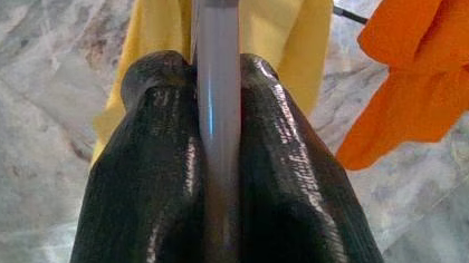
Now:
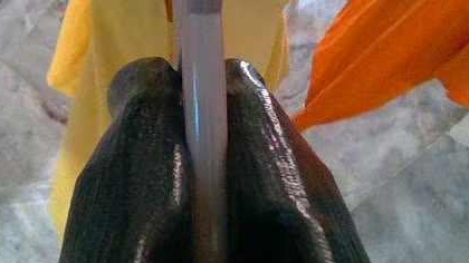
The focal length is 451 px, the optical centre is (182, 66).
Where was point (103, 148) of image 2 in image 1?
on the gripper
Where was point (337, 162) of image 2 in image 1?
[370, 195]
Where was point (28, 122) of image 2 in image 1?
[58, 162]
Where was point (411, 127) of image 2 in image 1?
[446, 157]
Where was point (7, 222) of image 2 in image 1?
out of view
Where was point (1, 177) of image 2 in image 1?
[33, 219]
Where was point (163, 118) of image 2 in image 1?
on the gripper
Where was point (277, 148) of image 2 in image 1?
on the gripper
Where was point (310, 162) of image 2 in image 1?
on the gripper
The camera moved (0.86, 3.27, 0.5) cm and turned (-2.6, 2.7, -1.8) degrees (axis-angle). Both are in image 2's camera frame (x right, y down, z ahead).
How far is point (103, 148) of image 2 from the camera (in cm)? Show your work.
In image 1: it moves with the camera, so can't triangulate
Depth ~ 6.6 cm
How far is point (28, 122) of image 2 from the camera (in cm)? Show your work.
In image 1: (58, 162)
Lens distortion: small
Corrected for the turn = (58, 162) rotated by (2.6, -2.7, 1.8) degrees = (33, 138)
Disparity in y = 138 - 122 = 16 px
Pixels from centre = 138 - 66 = 72 px
Depth = (focal length * move down - pixels from centre * move ahead) / disparity = (451 * 3.27 - 72 * 0.5) / 16 = (1474.77 - 36) / 16 = 1438.77 / 16 = 89.9 cm
